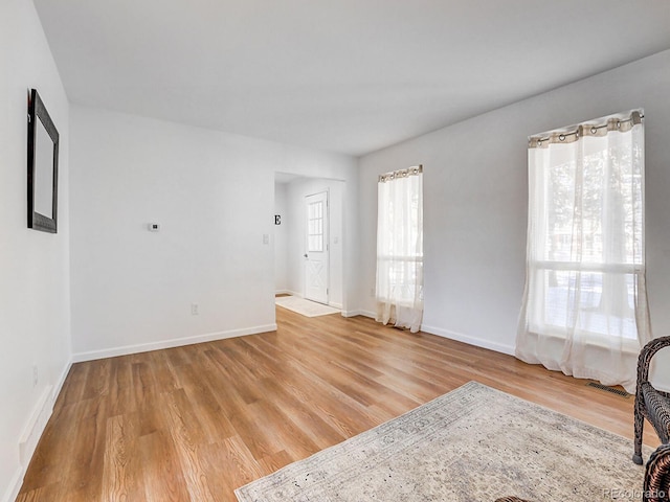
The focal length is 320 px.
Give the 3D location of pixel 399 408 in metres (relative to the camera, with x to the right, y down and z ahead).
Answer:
(0.46, 1.12, 2.28)

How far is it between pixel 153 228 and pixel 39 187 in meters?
1.66

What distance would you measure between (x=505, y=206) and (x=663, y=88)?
1.39 metres

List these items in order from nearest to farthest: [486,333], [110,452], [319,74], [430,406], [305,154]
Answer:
1. [110,452]
2. [430,406]
3. [319,74]
4. [486,333]
5. [305,154]

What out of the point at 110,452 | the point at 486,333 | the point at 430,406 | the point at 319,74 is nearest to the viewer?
the point at 110,452

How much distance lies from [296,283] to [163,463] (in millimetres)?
5502

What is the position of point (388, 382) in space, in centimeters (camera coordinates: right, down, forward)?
(46, 111, 272)

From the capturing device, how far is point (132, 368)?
3.06 meters

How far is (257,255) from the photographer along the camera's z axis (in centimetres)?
430

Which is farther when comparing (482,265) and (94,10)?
(482,265)

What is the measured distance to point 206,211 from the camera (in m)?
3.91

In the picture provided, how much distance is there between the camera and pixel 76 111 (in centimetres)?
321

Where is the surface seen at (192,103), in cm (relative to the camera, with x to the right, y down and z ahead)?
(-142, -147, 320)

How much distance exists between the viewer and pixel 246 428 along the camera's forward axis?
2043mm

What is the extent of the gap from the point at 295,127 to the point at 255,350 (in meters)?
2.65

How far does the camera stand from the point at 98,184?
3.32 m

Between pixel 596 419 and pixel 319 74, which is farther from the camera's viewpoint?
pixel 319 74

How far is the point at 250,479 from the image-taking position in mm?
1597

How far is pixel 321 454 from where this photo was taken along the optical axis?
5.82 feet

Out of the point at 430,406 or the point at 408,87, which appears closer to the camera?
the point at 430,406

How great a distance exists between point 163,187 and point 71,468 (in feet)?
9.05

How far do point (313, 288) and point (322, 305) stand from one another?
0.58 metres

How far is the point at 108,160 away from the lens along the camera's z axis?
336cm
